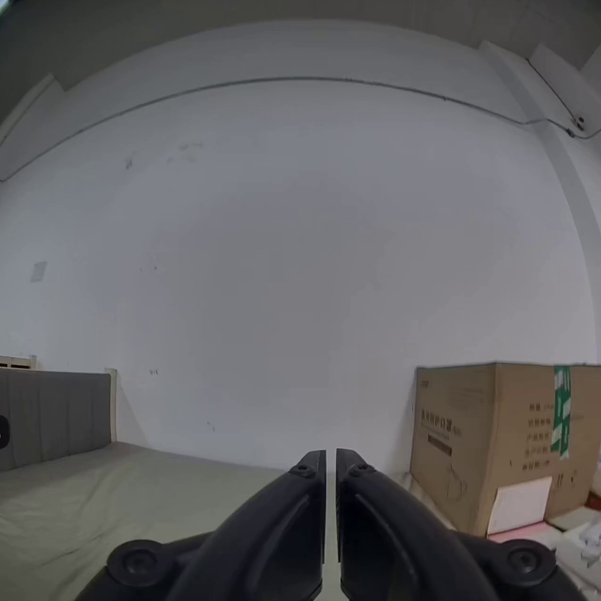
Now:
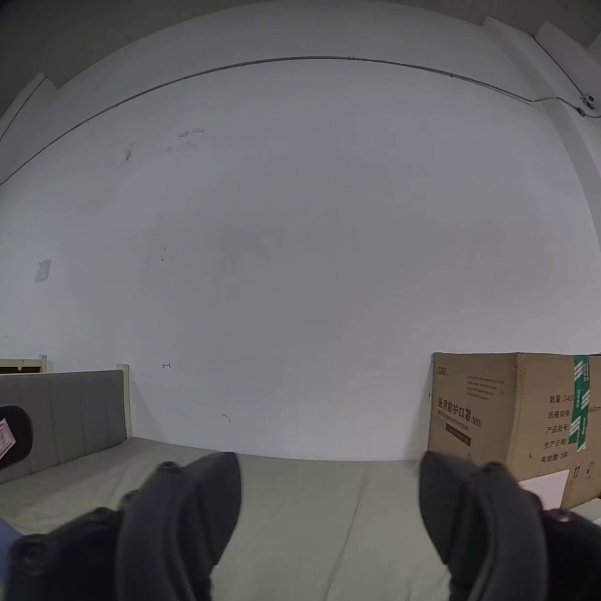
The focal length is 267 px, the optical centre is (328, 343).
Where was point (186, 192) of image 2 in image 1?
[182, 202]
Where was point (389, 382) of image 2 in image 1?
[372, 395]
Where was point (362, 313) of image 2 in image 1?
[347, 326]
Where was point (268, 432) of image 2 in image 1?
[251, 441]
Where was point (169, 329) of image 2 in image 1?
[158, 336]
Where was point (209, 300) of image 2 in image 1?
[199, 309]
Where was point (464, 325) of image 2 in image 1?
[447, 339]
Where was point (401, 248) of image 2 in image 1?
[387, 264]
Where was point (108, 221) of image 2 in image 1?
[104, 226]
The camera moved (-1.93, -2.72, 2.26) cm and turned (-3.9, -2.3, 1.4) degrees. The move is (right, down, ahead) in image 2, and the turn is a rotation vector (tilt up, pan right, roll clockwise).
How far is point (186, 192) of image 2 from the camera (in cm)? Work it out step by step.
Same point in image 1: (182, 202)
Lens distortion: too large to triangulate
Depth by eye ≈ 120.7 cm
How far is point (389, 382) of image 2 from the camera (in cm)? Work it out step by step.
Same point in image 1: (372, 395)
Lens distortion: small
Without the rotation = (372, 395) rotated by (3.9, 2.3, -1.4) degrees = (384, 375)
Parallax in y = 375 - 382 = -7 px, too small to triangulate
Depth by eye ≈ 114.5 cm
